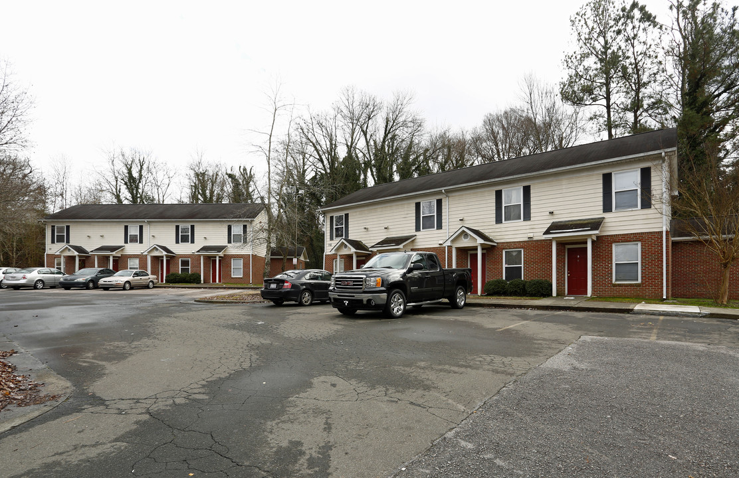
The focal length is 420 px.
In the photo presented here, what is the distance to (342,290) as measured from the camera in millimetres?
12523

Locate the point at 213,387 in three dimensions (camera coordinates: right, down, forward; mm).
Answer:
(-2069, 1972, 5527)

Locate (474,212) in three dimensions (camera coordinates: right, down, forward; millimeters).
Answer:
(5356, -1335, 21172)

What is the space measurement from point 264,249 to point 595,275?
29.8 m

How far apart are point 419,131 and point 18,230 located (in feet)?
115

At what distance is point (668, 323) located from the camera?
1073 centimetres

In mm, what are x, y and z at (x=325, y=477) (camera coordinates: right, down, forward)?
(-326, 1787, 3123)

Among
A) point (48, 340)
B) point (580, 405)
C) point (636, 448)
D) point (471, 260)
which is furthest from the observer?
point (471, 260)

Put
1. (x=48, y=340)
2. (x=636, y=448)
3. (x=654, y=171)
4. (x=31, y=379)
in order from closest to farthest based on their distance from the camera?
(x=636, y=448)
(x=31, y=379)
(x=48, y=340)
(x=654, y=171)

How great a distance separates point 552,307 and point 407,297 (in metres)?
5.75

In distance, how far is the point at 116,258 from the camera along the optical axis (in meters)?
39.5

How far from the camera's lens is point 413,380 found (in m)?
5.67

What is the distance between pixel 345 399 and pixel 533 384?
8.05 feet

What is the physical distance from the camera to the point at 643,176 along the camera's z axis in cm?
1638

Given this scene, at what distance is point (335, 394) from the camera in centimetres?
513

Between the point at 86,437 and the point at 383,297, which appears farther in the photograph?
the point at 383,297

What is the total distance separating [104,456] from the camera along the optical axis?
3.50 meters

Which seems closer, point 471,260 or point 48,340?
point 48,340

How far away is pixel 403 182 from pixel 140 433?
24.7m

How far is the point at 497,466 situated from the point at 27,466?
12.3 feet

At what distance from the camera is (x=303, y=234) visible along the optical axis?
3706 cm

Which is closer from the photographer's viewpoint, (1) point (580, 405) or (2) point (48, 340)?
(1) point (580, 405)

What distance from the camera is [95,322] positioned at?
1183 cm
